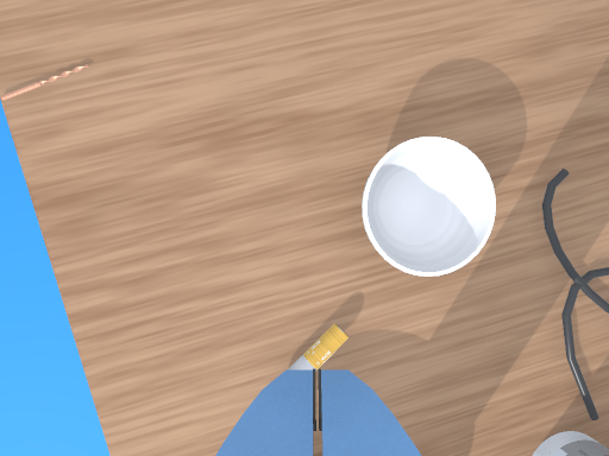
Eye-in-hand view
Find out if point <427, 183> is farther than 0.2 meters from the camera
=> Yes
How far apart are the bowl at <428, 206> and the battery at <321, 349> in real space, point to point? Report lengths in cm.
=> Roughly 12.7 centimeters
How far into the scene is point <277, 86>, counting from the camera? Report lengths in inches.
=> Roughly 13.5 inches
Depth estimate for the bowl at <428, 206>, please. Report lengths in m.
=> Roughly 0.360 meters
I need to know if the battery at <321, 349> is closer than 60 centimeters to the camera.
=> Yes
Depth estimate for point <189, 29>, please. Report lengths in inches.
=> Roughly 13.0 inches
